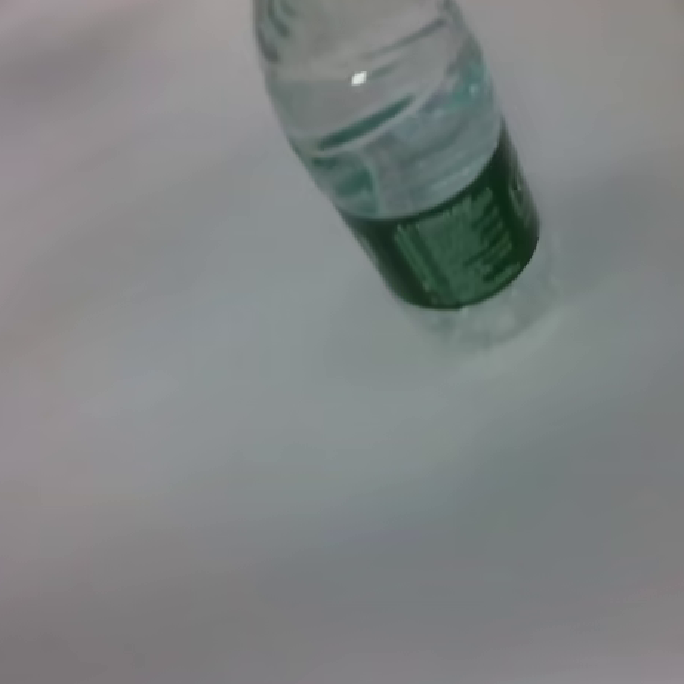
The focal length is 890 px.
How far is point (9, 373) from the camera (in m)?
0.39
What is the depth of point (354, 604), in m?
0.29
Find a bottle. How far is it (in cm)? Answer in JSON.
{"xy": [381, 89], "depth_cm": 22.5}
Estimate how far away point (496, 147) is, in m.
0.26
